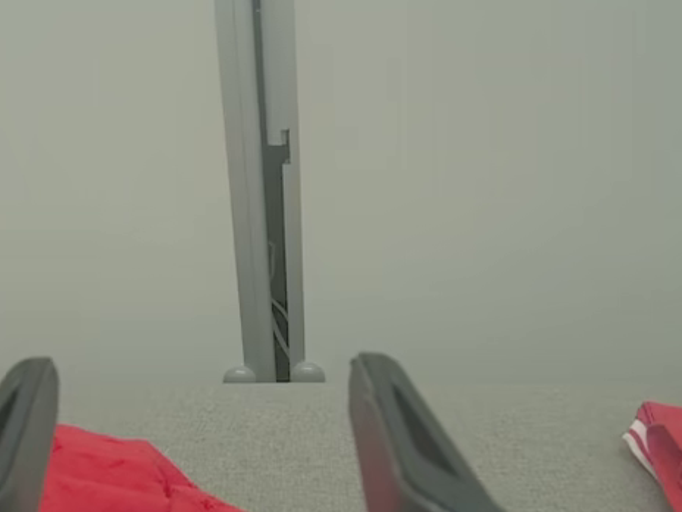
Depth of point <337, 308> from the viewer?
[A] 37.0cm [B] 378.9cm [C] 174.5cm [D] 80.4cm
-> D
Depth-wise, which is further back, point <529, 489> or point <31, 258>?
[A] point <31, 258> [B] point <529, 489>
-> A
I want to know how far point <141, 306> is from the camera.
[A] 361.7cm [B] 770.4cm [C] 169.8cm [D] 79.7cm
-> D
